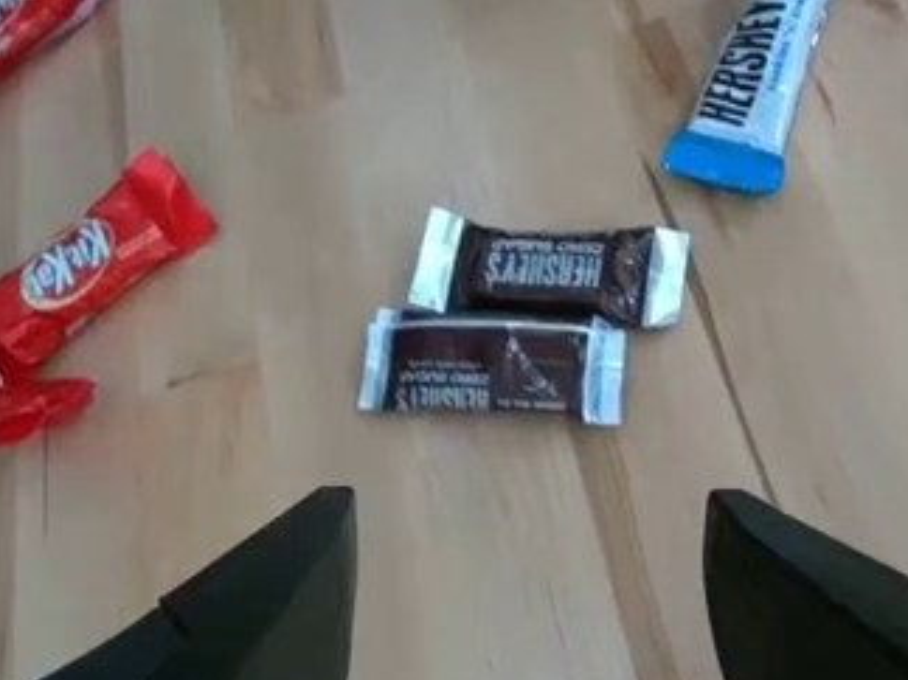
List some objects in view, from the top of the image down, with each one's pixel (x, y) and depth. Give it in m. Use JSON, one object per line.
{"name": "brown chocolate bar", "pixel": [633, 276], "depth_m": 0.257}
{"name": "brown chocolate bar", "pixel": [411, 363], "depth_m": 0.263}

